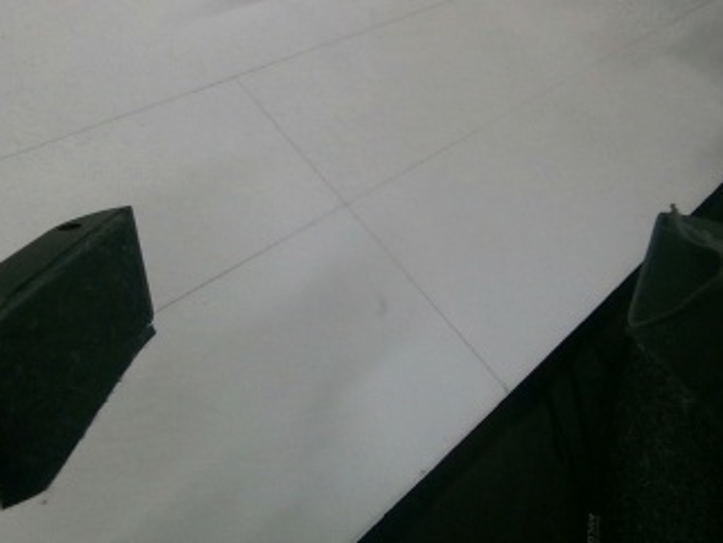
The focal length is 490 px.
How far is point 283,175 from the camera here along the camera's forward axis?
0.23 metres

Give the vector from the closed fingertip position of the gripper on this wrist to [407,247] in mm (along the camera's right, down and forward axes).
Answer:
(17, -6, 116)

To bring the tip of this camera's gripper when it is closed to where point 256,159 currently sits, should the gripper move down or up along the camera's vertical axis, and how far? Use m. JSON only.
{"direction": "up", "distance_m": 0.047}

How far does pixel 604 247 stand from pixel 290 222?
0.16 m

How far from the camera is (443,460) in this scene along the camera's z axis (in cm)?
18.4

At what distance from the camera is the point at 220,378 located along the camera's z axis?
0.18 m

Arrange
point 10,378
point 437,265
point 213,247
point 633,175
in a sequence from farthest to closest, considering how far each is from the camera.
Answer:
1. point 633,175
2. point 437,265
3. point 213,247
4. point 10,378

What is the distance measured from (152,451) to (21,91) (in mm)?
171

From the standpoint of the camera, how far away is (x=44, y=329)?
6.6cm

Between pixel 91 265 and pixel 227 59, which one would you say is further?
pixel 227 59

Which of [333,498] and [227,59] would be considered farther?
[227,59]

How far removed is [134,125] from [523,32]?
252 mm

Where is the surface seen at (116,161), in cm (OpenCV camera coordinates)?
(-10.6, -4.7, 21.0)

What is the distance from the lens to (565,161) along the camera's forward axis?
10.85 inches

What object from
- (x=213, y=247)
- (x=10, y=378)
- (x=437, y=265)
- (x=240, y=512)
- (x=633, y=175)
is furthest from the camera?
(x=633, y=175)

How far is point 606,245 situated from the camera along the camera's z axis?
0.828ft

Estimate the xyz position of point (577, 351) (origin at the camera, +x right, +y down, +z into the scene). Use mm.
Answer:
(101, 38, 230)

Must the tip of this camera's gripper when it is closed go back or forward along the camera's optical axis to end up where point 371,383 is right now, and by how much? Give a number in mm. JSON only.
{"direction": "forward", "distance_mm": 81}

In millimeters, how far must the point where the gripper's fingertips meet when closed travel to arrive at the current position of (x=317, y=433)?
94

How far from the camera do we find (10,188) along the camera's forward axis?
19.3 centimetres

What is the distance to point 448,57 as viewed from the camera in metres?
0.29

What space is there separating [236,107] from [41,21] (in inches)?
4.12

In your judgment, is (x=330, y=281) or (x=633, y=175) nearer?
(x=330, y=281)

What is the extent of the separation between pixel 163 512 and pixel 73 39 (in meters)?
0.22

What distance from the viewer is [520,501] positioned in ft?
0.62

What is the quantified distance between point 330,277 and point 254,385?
0.06 meters

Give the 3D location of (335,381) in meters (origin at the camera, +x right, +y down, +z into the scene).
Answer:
(-0.010, 0.042, 0.186)
